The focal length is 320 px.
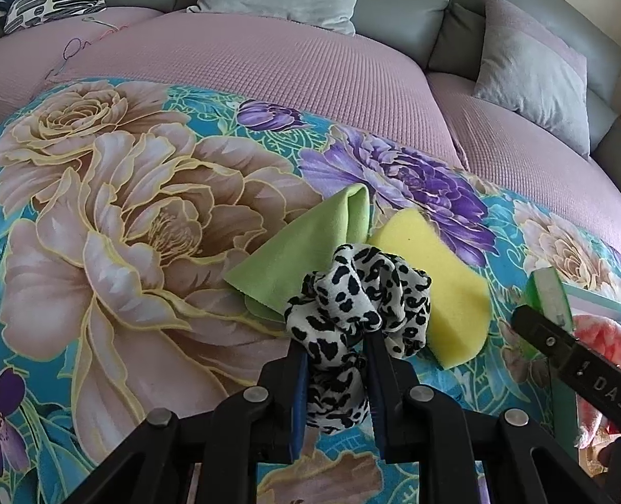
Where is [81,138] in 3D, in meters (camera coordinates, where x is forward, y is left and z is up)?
(0.227, 0.221, 0.107)

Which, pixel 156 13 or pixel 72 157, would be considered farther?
pixel 156 13

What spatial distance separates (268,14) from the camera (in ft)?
1.801

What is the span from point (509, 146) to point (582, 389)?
0.497 m

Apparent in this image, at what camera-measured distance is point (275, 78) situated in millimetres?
378

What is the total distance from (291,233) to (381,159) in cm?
18.0

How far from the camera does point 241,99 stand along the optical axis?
32.9 cm

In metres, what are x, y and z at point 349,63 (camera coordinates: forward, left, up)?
(0.457, -0.060, 0.317)

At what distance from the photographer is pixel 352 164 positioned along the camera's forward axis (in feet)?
0.949

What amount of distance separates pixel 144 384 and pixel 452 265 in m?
0.201

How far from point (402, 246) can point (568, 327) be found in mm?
116

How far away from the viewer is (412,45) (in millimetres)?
701

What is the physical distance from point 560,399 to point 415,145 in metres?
0.330

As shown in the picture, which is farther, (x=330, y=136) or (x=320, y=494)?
(x=330, y=136)

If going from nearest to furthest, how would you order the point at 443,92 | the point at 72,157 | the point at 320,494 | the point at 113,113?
the point at 320,494, the point at 72,157, the point at 113,113, the point at 443,92

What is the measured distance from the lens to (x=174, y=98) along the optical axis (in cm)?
29.7

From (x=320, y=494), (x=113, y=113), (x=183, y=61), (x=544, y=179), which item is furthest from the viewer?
(x=544, y=179)

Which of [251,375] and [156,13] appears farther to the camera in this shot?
[156,13]

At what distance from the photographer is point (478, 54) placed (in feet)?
2.170

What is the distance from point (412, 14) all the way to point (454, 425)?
0.935m

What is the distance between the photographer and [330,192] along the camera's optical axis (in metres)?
0.260

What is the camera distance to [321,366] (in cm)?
10.1

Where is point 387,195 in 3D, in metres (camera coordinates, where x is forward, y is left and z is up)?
(0.274, -0.069, 0.051)
